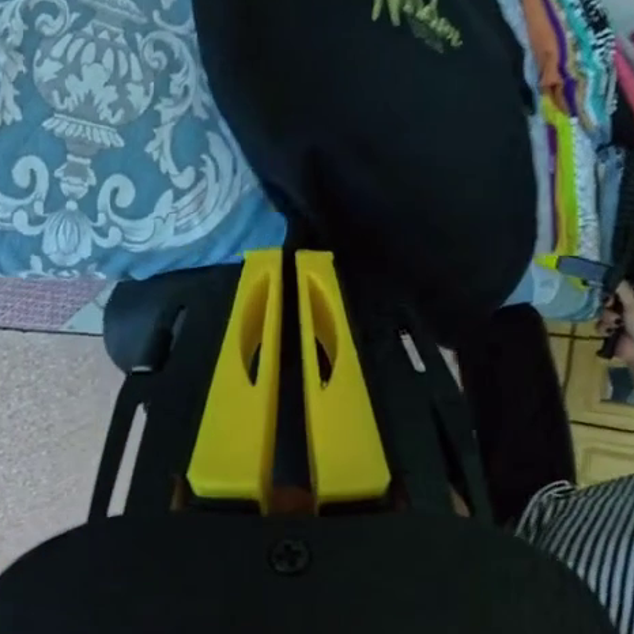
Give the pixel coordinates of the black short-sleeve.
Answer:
(365,65)

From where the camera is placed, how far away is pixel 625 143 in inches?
49.25

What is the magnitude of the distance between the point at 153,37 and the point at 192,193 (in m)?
0.143

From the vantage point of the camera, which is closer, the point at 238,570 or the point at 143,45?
the point at 238,570

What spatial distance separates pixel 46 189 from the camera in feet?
0.693

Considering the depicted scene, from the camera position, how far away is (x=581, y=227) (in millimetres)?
968

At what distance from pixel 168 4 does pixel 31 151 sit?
18.3cm

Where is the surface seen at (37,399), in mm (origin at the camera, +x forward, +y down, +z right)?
(798, 229, -693)

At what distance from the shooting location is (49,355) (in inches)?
31.91

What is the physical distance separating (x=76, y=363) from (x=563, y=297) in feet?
4.832

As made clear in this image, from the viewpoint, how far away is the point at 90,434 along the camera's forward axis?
35.36 inches

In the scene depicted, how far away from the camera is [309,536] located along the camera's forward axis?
56 mm

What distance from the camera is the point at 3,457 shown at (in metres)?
0.746

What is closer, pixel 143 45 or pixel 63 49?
pixel 63 49

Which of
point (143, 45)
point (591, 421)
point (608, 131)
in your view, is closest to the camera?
point (143, 45)

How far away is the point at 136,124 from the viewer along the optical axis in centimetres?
24.4

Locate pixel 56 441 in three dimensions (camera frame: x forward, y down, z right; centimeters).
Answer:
(83.9, 34.8, -67.0)

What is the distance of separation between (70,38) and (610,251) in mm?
1818
